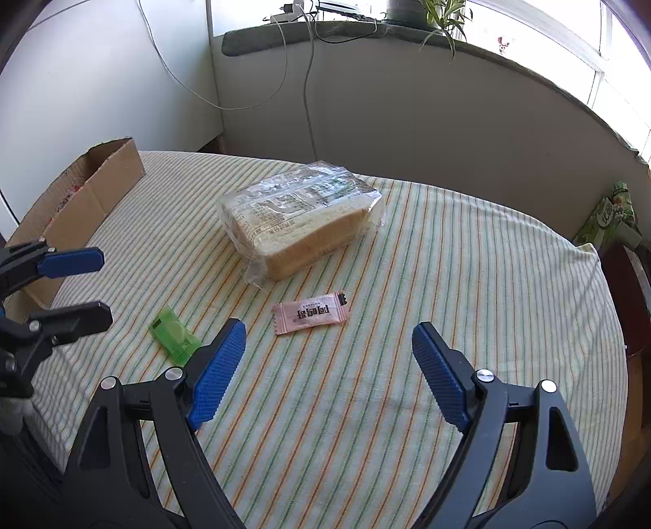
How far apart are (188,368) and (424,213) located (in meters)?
0.221

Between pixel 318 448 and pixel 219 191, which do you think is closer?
pixel 318 448

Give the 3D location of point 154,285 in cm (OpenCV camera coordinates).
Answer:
(-14.5, 2.4, 17.4)

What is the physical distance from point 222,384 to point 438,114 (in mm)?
592

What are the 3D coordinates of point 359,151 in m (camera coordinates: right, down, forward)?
(0.080, -0.261, 0.584)

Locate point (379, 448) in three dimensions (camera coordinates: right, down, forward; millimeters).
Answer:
(29, 105, 106)

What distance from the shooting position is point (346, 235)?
0.617 feet

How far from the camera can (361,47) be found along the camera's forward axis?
0.388 m

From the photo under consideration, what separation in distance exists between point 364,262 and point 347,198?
0.050 meters

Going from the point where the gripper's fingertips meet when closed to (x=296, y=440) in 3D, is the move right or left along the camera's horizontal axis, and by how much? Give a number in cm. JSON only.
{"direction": "left", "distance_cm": 1.8}

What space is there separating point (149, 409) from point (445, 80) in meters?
0.616

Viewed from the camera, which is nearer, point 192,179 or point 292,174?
point 292,174

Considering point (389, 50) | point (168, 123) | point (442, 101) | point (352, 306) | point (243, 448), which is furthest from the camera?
point (168, 123)

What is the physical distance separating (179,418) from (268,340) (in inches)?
4.03

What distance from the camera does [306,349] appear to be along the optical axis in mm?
148

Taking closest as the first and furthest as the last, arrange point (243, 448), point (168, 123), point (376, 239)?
point (243, 448), point (376, 239), point (168, 123)

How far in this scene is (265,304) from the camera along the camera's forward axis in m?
0.168

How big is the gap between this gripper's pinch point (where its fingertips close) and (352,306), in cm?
4.1

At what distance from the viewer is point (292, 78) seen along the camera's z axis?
484 mm

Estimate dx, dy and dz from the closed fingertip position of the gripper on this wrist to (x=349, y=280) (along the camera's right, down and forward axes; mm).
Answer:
(15, -20, 51)

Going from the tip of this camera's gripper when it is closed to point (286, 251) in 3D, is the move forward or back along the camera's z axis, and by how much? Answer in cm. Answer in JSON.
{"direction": "forward", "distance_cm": 3.3}

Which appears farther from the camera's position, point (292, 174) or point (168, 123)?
point (168, 123)

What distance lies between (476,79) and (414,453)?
0.605m

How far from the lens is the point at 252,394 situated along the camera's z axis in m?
0.129

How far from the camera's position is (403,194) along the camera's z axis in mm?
241

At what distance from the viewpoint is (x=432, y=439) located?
0.348 ft

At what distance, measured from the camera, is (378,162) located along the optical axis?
591 millimetres
